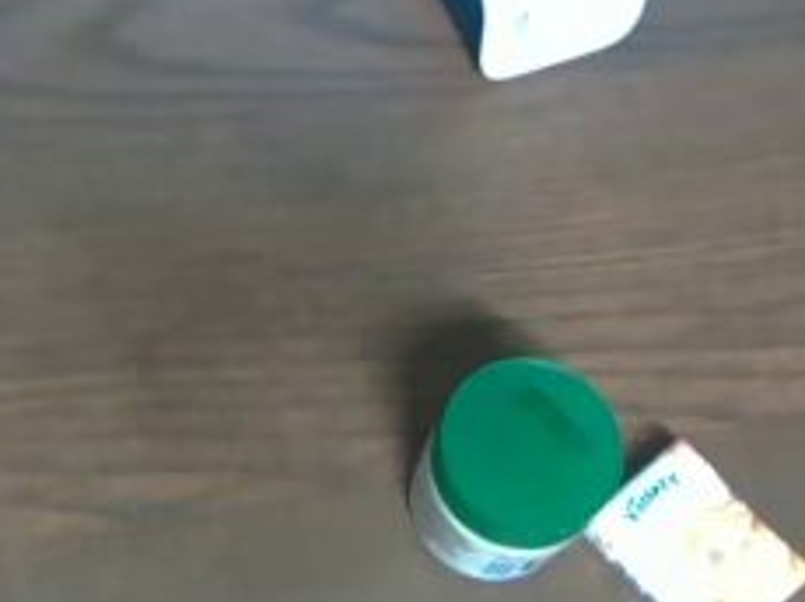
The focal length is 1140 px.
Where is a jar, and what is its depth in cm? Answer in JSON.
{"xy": [516, 477], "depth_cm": 40.5}
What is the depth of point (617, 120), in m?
0.562
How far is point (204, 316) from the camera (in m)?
0.519
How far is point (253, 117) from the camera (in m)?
0.562
